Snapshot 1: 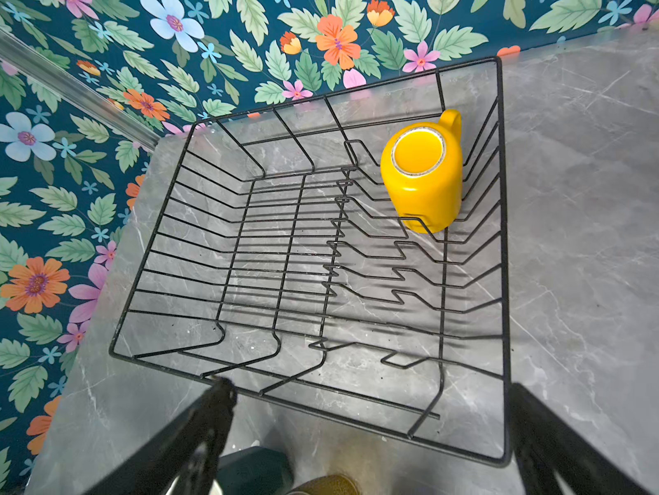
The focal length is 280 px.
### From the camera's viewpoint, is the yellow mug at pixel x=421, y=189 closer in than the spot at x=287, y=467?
yes

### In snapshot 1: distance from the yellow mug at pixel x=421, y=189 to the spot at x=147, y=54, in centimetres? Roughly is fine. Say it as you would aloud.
fifty-nine centimetres

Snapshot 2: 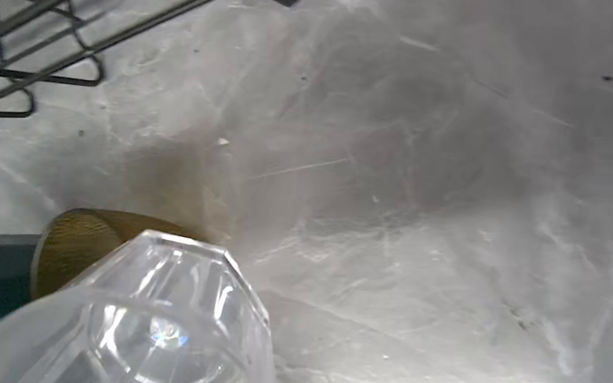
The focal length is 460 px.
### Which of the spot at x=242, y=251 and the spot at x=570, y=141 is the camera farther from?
the spot at x=242, y=251

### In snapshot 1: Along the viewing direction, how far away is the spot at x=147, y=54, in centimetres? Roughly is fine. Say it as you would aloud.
fifty-five centimetres

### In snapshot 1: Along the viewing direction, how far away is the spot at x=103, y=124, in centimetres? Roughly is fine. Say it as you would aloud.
seventy-four centimetres

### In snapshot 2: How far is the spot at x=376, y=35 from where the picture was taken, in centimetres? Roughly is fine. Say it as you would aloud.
twenty-four centimetres

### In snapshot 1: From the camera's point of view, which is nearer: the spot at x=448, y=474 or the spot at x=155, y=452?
the spot at x=155, y=452

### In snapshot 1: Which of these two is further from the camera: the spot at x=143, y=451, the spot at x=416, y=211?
the spot at x=416, y=211

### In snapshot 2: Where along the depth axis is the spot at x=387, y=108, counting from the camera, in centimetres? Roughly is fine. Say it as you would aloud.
twenty-four centimetres

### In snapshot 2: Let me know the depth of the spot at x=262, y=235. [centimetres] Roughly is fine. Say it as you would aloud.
twenty-seven centimetres

